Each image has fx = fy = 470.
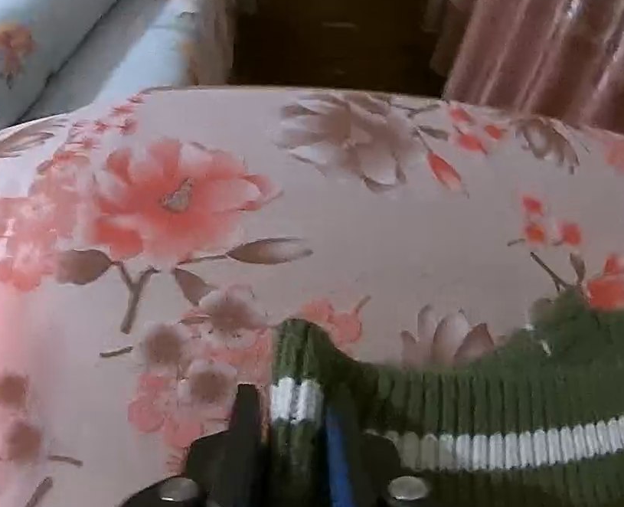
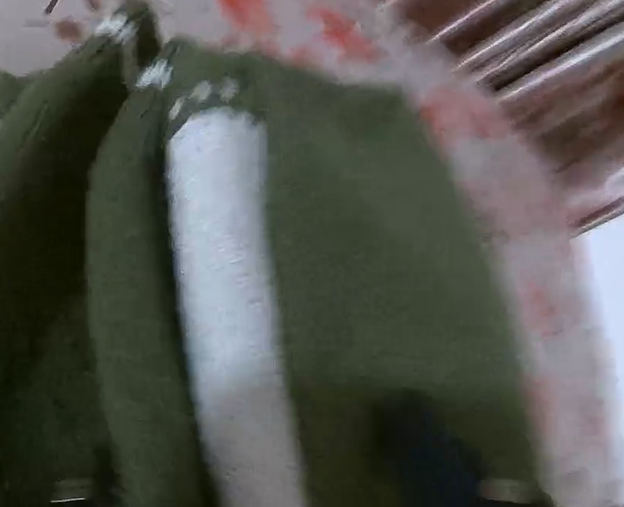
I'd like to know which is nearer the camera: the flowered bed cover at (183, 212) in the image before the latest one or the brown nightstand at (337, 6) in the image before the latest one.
flowered bed cover
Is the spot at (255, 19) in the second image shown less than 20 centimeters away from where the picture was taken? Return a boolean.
false
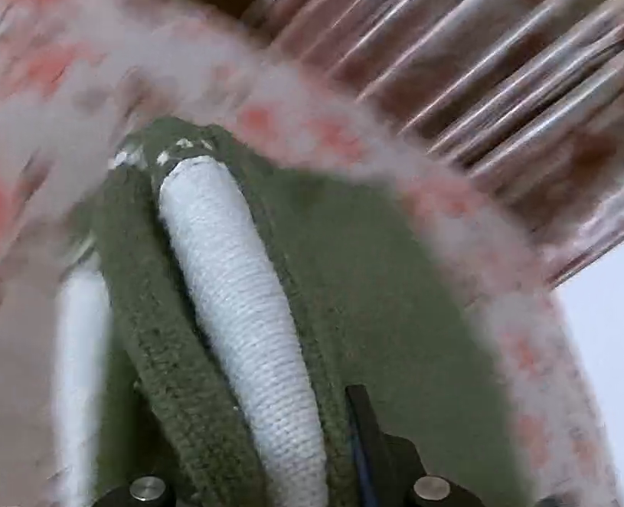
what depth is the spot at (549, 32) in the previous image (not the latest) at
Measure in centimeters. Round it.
56
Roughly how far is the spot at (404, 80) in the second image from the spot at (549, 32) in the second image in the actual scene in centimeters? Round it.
35
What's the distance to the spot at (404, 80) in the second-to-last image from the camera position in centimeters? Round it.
38
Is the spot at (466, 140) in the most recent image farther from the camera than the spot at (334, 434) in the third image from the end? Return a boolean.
true
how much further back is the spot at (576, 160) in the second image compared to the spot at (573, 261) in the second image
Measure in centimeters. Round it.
9
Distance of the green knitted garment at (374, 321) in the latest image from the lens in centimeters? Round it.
20
